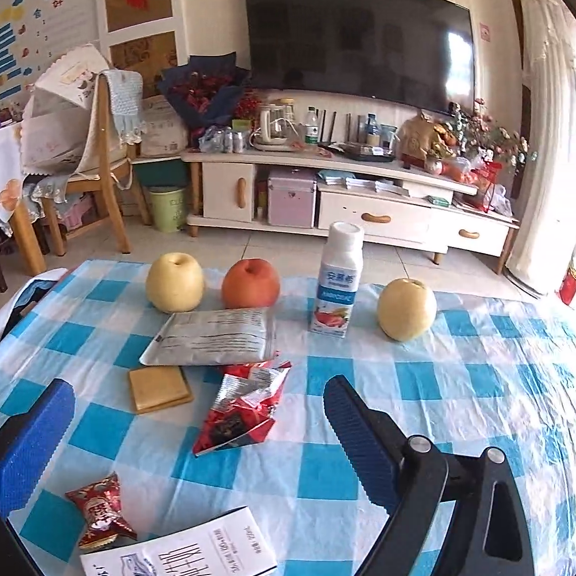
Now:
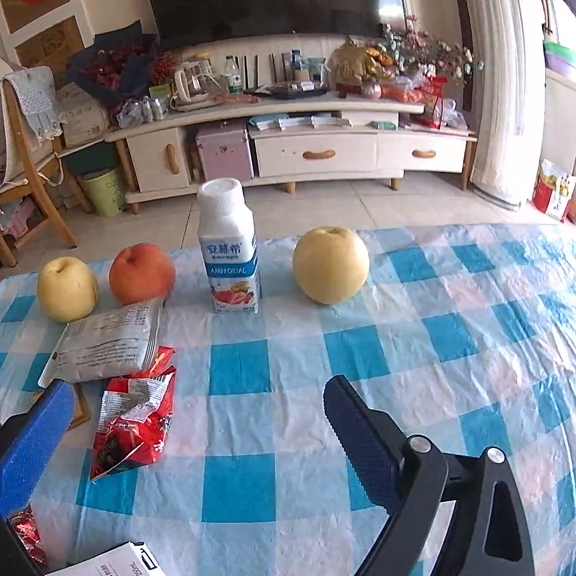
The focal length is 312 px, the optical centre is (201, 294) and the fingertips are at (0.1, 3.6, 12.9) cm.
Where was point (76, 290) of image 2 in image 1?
[192, 284]
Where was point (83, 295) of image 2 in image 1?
[197, 290]
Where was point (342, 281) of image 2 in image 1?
[415, 323]
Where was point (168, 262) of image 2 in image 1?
[278, 280]
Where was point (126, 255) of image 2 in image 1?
[245, 265]
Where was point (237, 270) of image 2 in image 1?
[344, 297]
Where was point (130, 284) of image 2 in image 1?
[245, 291]
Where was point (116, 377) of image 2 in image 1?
[236, 365]
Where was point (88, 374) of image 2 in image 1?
[205, 359]
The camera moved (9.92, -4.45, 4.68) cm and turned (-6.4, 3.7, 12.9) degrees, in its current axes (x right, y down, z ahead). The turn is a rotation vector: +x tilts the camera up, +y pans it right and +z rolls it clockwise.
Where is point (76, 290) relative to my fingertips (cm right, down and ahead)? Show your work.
Match in image 1: (192, 284)
Lens distortion: too large to triangulate
Depth ≈ 33.7 cm
Right of the camera ≈ -14.4 cm
Down from the camera ≈ -0.5 cm
Offset = (right, down, depth) - fingertips = (-14.4, -0.5, 33.7) - (0.1, 3.6, 12.9) = (-14.5, -4.1, 20.8) cm
If I closed now, would that point be between the fingertips? no
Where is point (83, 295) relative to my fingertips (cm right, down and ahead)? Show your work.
Match in image 1: (197, 290)
Lens distortion: too large to triangulate
Depth ≈ 34.4 cm
Right of the camera ≈ -13.8 cm
Down from the camera ≈ 0.1 cm
Offset = (right, down, depth) - fingertips = (-13.8, 0.1, 34.4) - (0.1, 3.6, 12.9) = (-13.9, -3.5, 21.5) cm
If I closed now, would that point be between the fingertips? no
